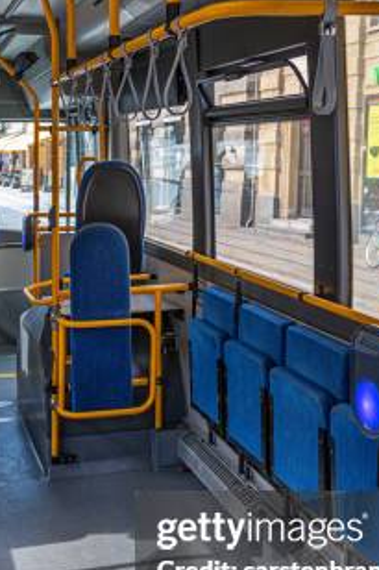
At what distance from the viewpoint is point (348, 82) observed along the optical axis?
427cm

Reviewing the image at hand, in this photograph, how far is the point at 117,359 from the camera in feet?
19.6

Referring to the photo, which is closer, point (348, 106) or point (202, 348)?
point (348, 106)

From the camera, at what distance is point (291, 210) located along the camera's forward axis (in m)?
5.05

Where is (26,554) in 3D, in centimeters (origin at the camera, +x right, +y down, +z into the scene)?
(-77, 127, 497)

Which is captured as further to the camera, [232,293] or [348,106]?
[232,293]

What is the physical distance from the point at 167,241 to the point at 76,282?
2.00m

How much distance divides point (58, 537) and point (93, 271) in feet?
4.75

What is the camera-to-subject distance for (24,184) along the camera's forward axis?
12753 mm

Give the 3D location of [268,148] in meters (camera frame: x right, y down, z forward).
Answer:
(0.40, -0.67, 5.33)

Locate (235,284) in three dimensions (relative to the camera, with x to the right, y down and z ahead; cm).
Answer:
(25, 0, 566)

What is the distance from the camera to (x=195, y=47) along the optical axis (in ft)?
20.1

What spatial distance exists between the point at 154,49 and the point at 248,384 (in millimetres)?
1819

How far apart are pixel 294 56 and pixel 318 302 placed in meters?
1.19

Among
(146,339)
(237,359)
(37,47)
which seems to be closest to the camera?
(237,359)

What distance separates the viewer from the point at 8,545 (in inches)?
201

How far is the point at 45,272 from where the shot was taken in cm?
1069

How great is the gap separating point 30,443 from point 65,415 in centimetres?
100

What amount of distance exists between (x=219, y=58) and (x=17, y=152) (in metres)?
8.28

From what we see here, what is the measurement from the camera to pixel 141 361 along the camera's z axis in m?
6.46

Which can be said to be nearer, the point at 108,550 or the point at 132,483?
the point at 108,550

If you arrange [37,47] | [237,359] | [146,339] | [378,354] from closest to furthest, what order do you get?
[378,354] → [237,359] → [146,339] → [37,47]

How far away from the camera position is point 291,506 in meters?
4.94
